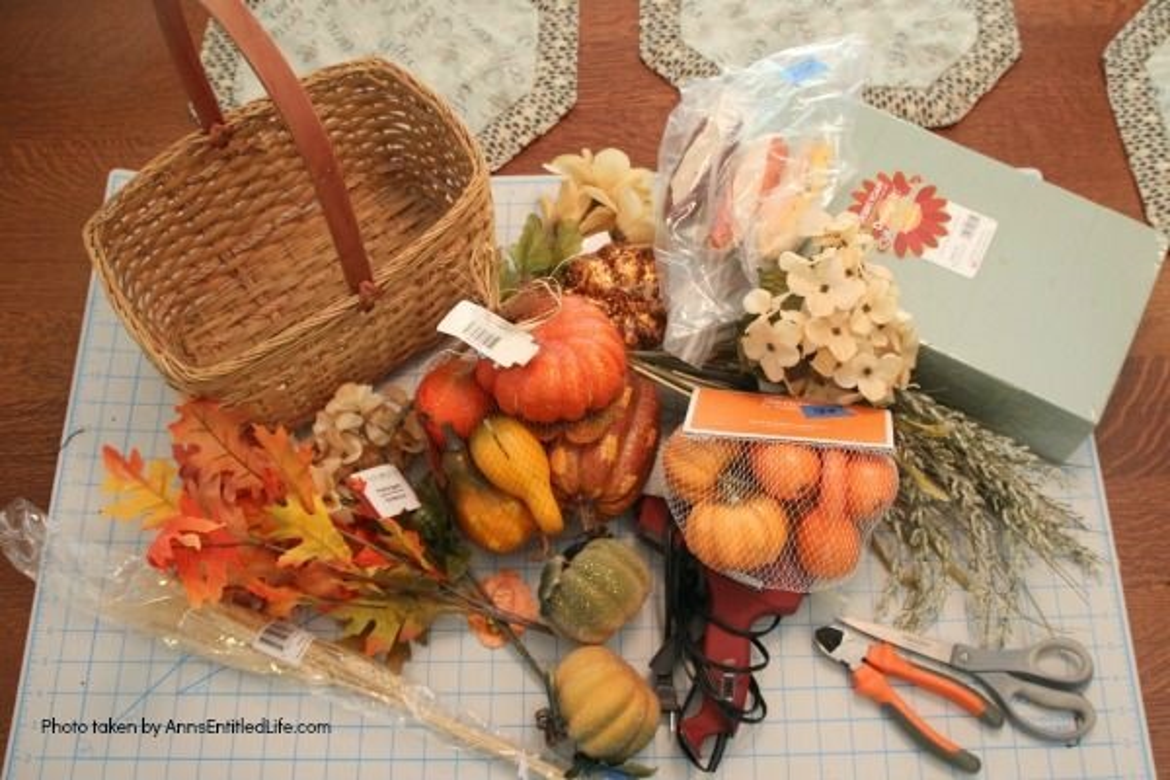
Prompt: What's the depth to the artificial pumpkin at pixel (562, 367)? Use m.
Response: 1.271 m.

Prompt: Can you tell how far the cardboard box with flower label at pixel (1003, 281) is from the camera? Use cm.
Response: 135.7 cm.

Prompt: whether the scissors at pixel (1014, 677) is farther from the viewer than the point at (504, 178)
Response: No.

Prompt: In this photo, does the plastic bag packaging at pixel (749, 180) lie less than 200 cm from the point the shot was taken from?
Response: Yes.

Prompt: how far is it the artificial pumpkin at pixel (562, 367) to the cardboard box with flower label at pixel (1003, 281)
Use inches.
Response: 14.8 in.

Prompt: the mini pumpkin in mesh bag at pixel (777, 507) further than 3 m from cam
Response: No.

